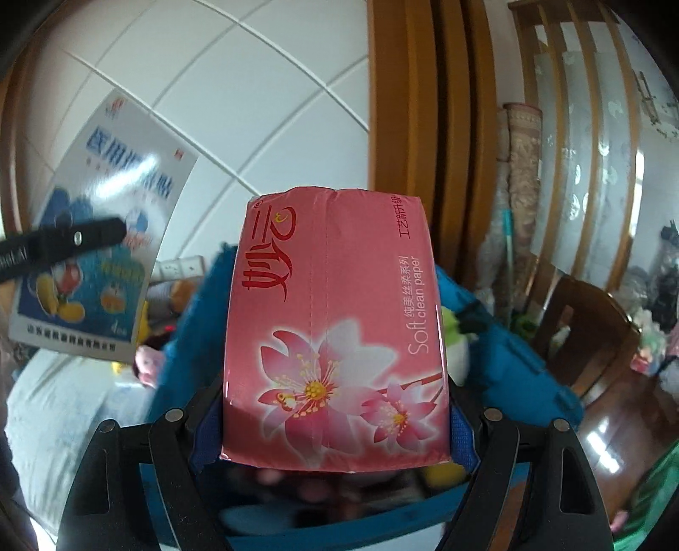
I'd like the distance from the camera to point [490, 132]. 70.4cm
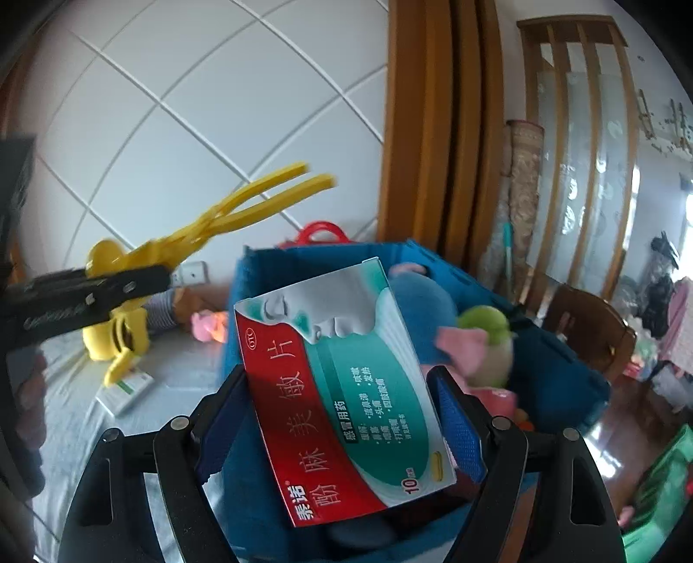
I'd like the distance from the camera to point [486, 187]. 90.0cm
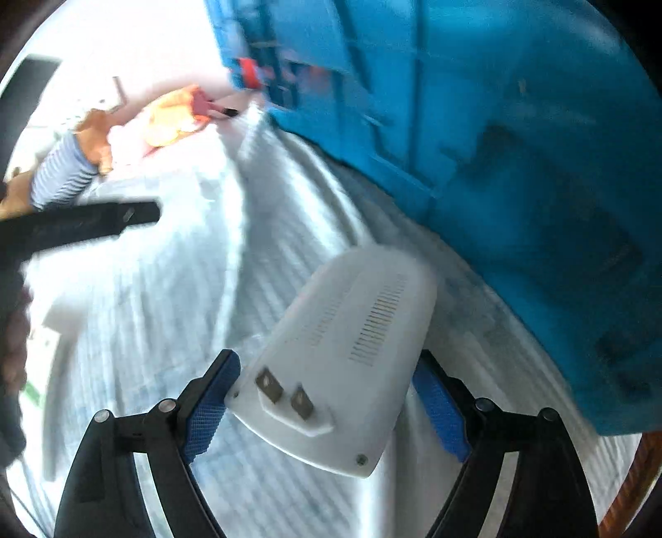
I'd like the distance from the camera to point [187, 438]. 5.4cm
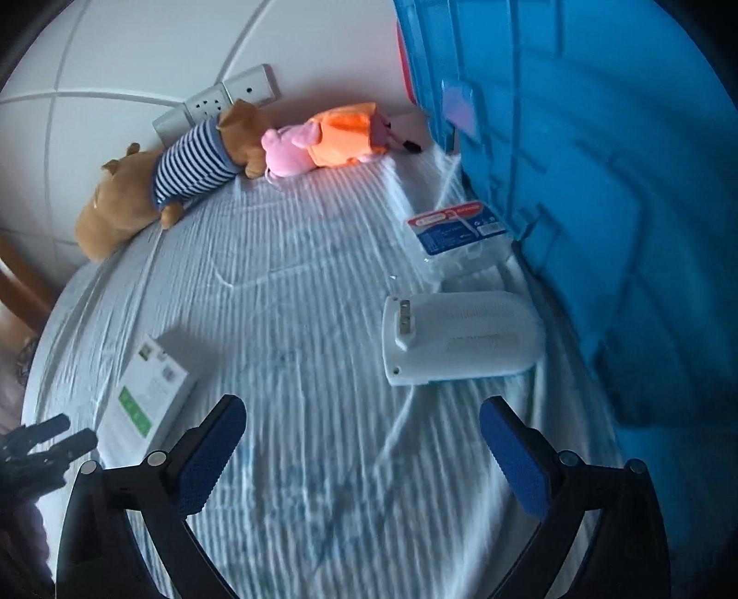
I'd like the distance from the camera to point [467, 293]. 20.0cm
